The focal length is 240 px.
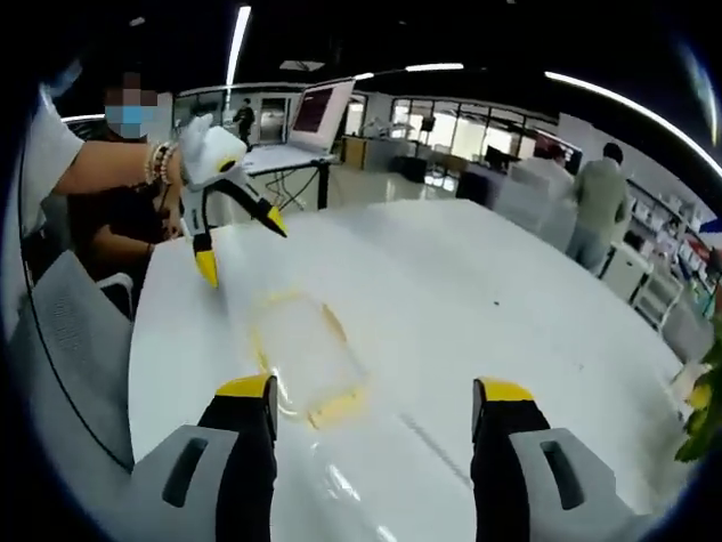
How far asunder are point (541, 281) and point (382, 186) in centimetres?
366.4

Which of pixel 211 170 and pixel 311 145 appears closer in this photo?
pixel 211 170

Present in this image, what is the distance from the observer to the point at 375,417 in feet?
0.707

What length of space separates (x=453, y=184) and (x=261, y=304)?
5.000 m

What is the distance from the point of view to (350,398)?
0.756ft

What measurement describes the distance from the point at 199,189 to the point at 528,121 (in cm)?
636.8

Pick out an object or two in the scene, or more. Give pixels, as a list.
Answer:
- beaded bracelet (159, 163)

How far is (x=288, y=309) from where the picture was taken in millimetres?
331

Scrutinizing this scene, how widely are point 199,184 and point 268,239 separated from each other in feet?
0.894

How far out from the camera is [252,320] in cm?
30.5

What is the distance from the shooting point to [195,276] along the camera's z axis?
36.2cm

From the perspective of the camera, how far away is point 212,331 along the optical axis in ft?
0.904

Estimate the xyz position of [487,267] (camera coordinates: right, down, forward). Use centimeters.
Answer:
(29.0, -0.9, 50.3)

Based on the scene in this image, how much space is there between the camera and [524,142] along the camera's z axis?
160.18 inches

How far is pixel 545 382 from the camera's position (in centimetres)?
24.7

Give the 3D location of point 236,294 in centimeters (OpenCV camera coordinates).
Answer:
(-19.4, 3.7, 34.0)

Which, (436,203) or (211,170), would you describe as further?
(436,203)
